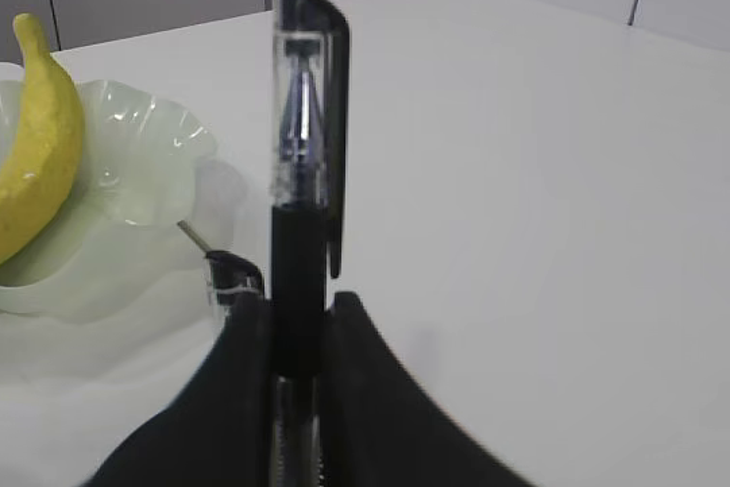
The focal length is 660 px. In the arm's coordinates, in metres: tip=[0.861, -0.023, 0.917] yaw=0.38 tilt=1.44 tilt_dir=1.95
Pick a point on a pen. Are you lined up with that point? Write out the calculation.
Pen: pixel (304, 165)
Going straight down, the gripper lands at: (294, 312)
Gap right in the picture ≈ 0.000 m
Gap up in the picture ≈ 0.002 m
Picture right, in the arm's axes = (cos(yaw), sin(yaw)) = (cos(0.38), sin(0.38)) = (0.929, 0.371)
Picture up, in the arm's axes = (-sin(yaw), cos(yaw)) = (-0.371, 0.929)
Move = gap right × picture right + gap up × picture up = 0.000 × (0.929, 0.371) + 0.002 × (-0.371, 0.929) = (-0.001, 0.002) m
Goal = tip + move = (0.861, -0.023) + (-0.001, 0.002) = (0.860, -0.021) m
Distance to move = √((-0.001)² + 0.002²) = 0.002 m
Lined up (within 0.02 m)? 0.002 < 0.02, so yes
